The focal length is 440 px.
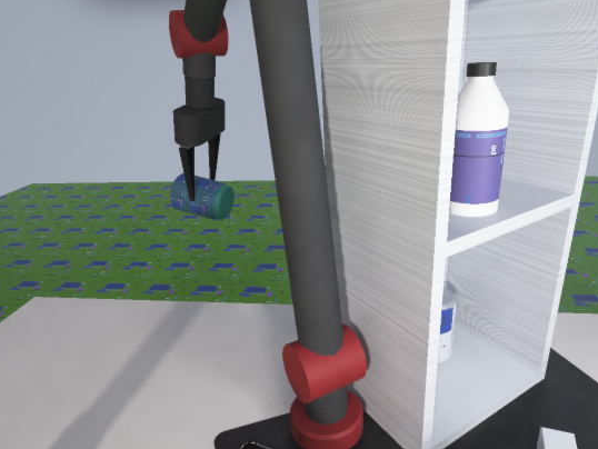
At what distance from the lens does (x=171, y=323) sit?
0.886 m

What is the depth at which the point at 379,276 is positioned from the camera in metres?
0.524

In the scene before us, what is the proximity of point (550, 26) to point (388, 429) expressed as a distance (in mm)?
556

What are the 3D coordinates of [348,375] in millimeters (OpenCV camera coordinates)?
(63, 189, 544)

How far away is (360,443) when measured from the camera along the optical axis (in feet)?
1.908

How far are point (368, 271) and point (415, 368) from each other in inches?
4.96

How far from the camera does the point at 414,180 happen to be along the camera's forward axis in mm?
435

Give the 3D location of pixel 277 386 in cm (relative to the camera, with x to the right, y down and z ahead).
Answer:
(-3.5, 26.0, 69.8)

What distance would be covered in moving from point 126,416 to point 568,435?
0.611 m

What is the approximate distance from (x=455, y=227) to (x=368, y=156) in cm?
12.3

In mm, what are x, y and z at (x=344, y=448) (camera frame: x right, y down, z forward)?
(59, 294, 566)

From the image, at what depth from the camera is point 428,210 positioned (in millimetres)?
428

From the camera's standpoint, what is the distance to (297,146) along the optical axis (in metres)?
0.471

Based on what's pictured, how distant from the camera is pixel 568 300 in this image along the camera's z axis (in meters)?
2.466

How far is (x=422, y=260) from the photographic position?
45.2cm

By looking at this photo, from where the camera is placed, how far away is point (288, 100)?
460 millimetres

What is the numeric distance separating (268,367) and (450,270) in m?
0.360
